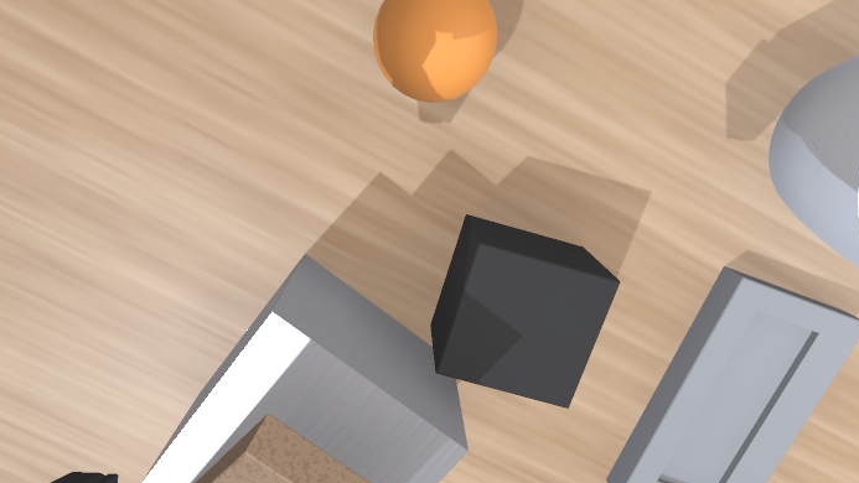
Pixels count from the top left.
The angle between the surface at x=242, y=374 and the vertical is 90 degrees.
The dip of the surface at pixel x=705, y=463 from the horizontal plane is 0 degrees.
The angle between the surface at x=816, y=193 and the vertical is 7 degrees.
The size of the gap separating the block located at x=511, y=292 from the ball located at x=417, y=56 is 4.6 cm.
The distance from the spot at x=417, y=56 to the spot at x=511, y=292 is 8.5 cm.
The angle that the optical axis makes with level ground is 76 degrees.
